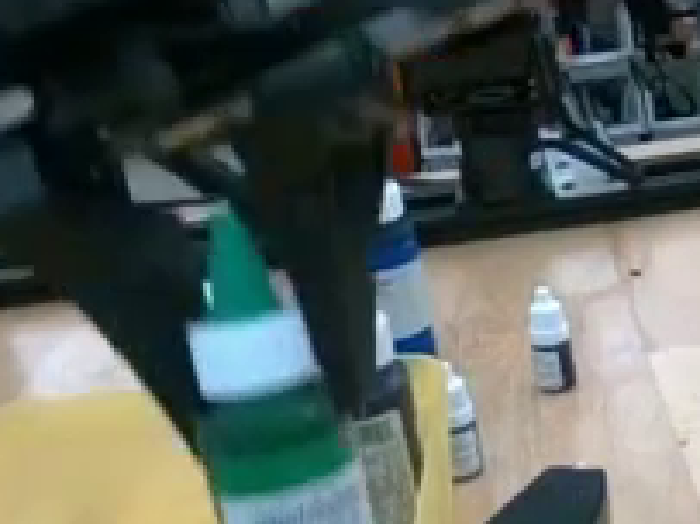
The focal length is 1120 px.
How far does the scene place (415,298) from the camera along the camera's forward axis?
0.556 metres

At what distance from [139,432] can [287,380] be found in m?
0.207

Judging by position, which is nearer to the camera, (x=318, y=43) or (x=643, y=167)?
(x=318, y=43)

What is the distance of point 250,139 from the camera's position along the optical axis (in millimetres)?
249

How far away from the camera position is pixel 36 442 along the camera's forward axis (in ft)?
1.471

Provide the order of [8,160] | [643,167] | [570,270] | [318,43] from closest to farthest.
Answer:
[318,43]
[8,160]
[570,270]
[643,167]

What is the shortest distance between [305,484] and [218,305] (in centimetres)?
4.4

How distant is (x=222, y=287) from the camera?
0.257 m

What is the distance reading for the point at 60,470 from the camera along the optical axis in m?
0.452

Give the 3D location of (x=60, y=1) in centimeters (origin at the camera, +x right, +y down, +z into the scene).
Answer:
(-5.0, -4.7, 22.0)

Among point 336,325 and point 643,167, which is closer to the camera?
point 336,325

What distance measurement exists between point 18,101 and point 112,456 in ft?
0.704

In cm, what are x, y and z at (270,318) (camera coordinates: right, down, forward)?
(-1.6, 1.3, 25.4)

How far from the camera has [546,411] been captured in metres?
0.496

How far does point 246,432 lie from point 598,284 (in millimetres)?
410

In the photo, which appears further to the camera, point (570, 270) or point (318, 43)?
point (570, 270)

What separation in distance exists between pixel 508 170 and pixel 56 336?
0.975ft

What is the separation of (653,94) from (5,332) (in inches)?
74.11

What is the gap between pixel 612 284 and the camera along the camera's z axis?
2.043ft

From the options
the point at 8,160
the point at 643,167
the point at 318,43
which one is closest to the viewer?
the point at 318,43

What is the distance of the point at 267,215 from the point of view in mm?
256

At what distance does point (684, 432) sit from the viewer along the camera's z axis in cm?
45.1

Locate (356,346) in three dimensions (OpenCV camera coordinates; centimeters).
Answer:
(0.3, 1.9, 26.1)
